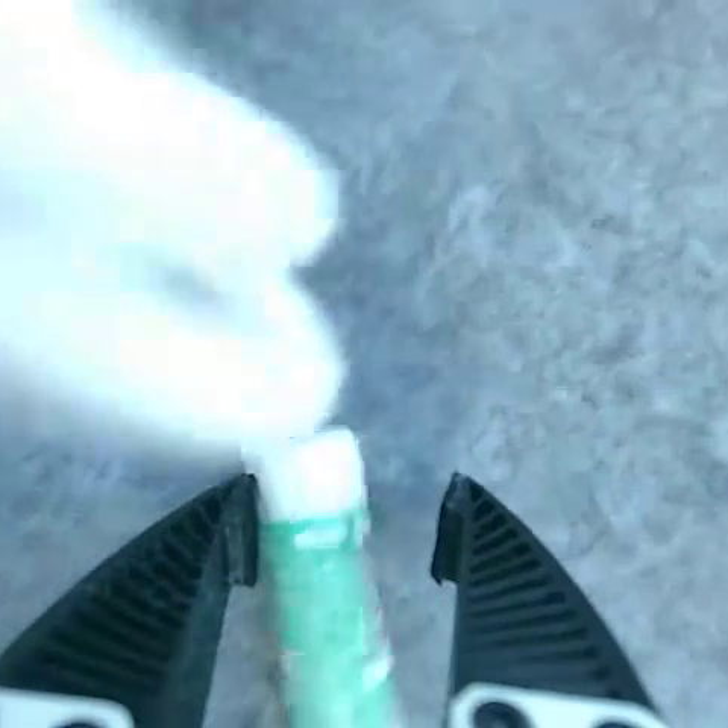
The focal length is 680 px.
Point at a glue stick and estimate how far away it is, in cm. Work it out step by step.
Position in the image: (314, 524)
Edge pixels: (271, 592), (370, 577)
Span in the image = √((370 − 271)² + (592 − 577)²) = 100 px
True span ≈ 1.8 cm
Distance from the camera = focal length × true span / span in the image = 680 × 1.8 / 100 = 12.2 cm
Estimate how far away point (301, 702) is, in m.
0.120
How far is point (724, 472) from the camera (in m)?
0.124
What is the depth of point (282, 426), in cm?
12.5
